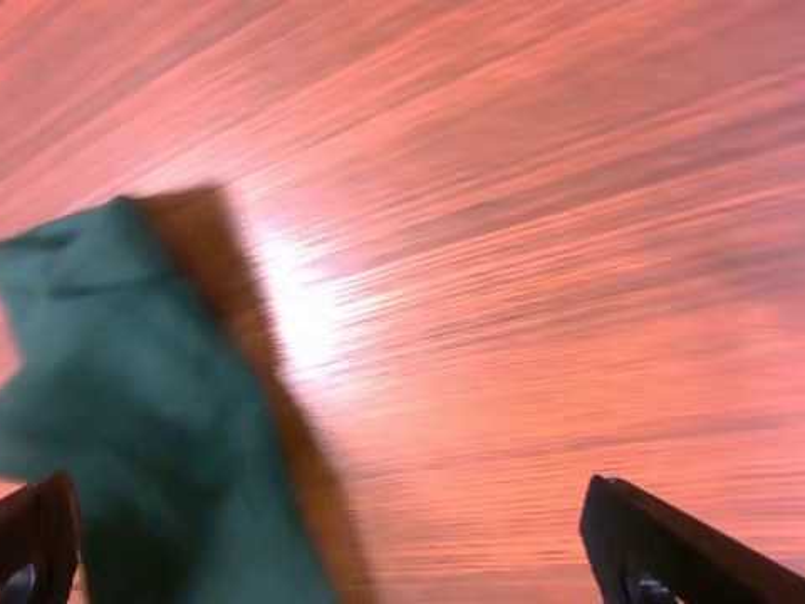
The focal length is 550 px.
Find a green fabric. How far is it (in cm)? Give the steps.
Position in the image: (131, 405)
Opposite edges: (3, 478), (259, 388)
Size in pixels = sqrt((259 - 3)**2 + (478 - 388)**2) = 271 px
True size ~ 14.5 cm
Depth = focal length * true size / size in pixels = 550 * 14.5 / 271 = 29.4 cm
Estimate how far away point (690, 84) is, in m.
0.20
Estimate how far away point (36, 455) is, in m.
0.29
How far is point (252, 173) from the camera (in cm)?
27.7
